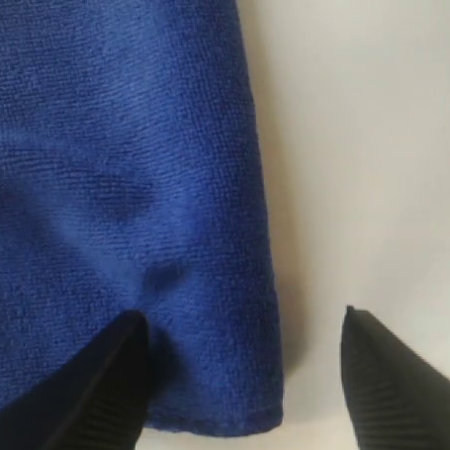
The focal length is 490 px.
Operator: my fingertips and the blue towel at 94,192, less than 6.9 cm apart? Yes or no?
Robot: yes
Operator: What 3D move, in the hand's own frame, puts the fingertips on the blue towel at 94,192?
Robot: left: 3.7 cm, up: 3.6 cm and forward: 1.1 cm
